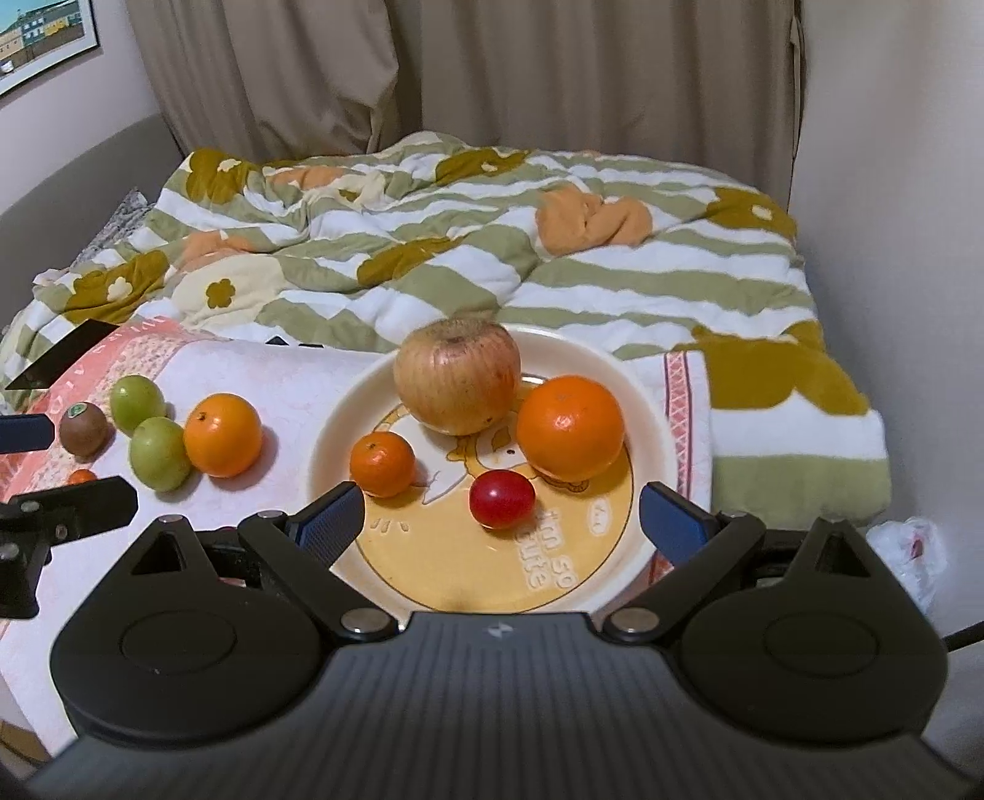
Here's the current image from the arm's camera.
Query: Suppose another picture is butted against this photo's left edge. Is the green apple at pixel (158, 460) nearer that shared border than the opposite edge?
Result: yes
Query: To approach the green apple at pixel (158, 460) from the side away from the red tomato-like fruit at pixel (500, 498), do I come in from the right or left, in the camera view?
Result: left
